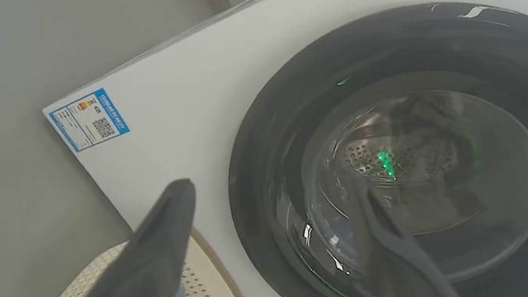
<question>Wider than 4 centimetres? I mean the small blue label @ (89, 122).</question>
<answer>yes</answer>
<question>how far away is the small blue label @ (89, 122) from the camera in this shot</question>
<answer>About 53.7 centimetres from the camera.</answer>
